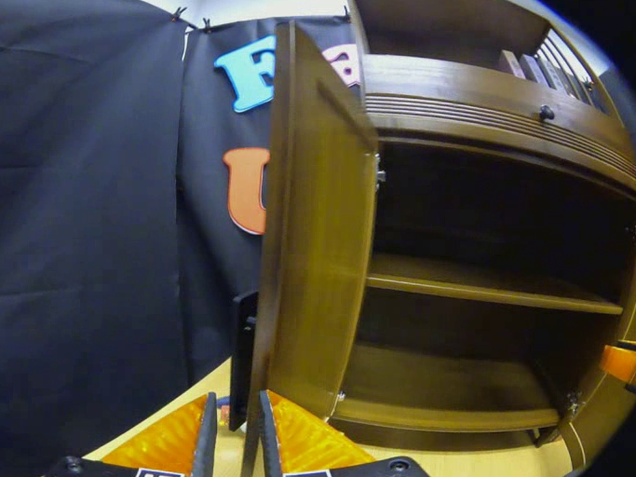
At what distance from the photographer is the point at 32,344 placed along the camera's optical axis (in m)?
0.40

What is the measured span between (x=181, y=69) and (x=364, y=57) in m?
0.67

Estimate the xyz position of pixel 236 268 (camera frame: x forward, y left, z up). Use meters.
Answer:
(0.902, 0.252, -0.107)

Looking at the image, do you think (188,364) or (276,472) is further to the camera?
(188,364)

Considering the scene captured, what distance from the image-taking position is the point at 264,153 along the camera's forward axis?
33.80 inches

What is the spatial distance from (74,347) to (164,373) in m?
0.35

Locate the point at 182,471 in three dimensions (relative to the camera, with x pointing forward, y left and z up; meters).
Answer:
(0.057, 0.036, -0.082)

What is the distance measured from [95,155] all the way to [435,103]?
713 mm

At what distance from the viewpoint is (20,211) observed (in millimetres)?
391

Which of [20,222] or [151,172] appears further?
[151,172]

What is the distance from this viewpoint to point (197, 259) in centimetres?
90.4

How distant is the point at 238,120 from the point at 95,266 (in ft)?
2.14

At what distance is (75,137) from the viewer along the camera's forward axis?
1.597 feet

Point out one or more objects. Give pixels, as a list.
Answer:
- shoe cabinet [493, 127]

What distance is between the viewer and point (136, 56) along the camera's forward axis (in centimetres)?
57.3

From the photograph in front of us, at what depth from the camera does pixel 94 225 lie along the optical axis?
566 mm

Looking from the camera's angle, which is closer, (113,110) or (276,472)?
(276,472)

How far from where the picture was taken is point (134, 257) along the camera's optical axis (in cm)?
67.7
